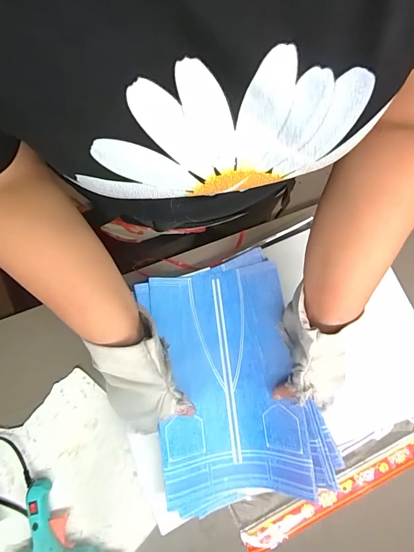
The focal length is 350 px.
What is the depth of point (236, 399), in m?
0.405
